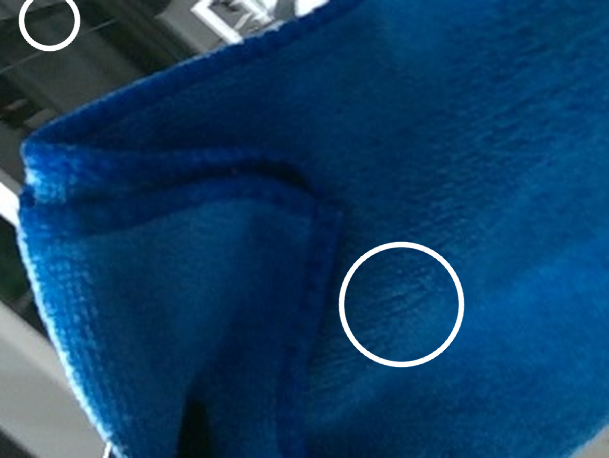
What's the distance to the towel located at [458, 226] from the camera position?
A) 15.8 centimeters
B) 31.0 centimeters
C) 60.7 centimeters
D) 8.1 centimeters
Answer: A
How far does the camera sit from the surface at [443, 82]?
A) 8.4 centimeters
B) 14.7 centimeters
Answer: B
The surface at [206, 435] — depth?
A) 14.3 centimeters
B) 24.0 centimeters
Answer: A
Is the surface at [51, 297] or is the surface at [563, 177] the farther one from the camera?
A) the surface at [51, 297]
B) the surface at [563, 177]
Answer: B
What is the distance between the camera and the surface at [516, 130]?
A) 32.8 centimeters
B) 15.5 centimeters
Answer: B
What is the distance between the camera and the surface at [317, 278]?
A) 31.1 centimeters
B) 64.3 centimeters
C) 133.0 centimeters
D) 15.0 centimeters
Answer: D
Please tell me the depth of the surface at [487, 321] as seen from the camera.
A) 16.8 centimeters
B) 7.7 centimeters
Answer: A
